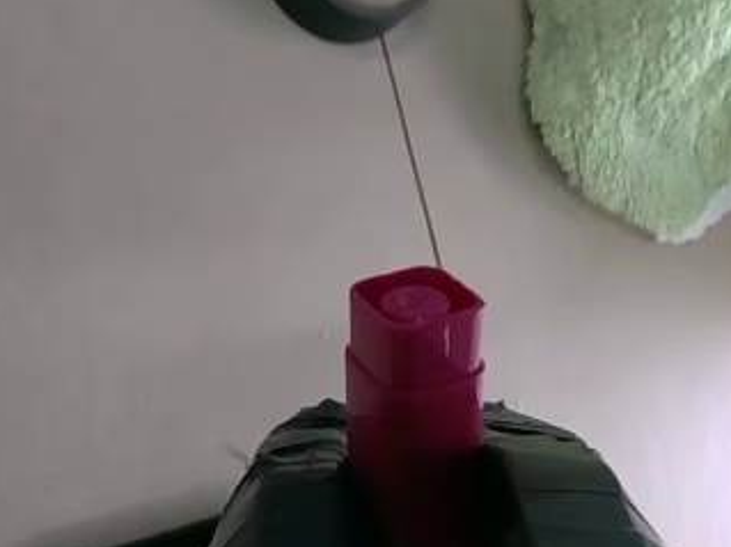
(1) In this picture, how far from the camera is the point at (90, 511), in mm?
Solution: 183 mm
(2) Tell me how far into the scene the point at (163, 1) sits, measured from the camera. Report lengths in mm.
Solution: 216 mm
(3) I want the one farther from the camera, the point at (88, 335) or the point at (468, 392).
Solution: the point at (88, 335)
